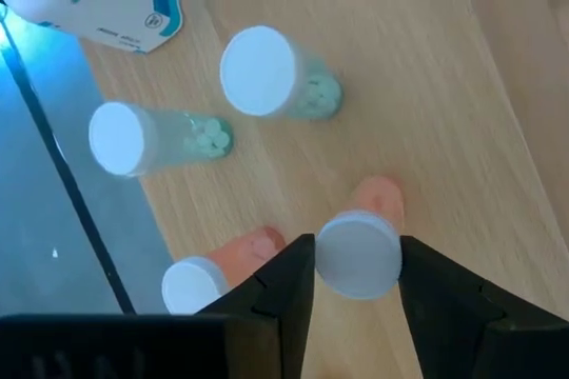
Which way does the orange bottle located at column 358, row 247 slide in the picture if it's pulled toward the blue label located at column 115, row 19, right or left? left
If the gripper shifted slightly left, as seen from its camera, would its distance to the blue label located at column 115, row 19 become larger or smaller? smaller
